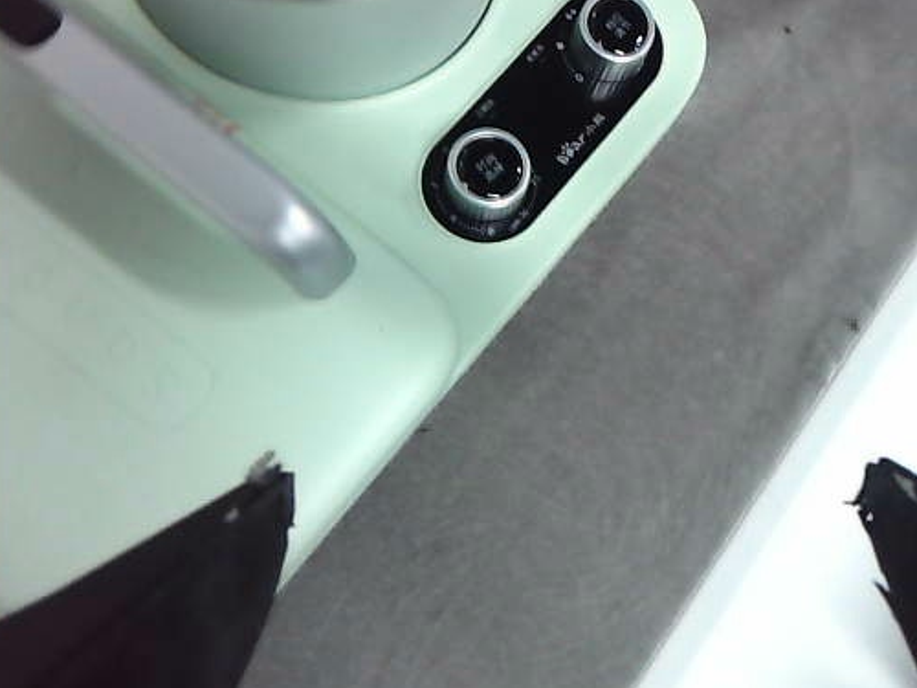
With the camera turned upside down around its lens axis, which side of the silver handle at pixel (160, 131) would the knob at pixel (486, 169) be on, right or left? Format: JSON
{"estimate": "left"}
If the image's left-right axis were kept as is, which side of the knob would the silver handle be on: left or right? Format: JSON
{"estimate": "left"}
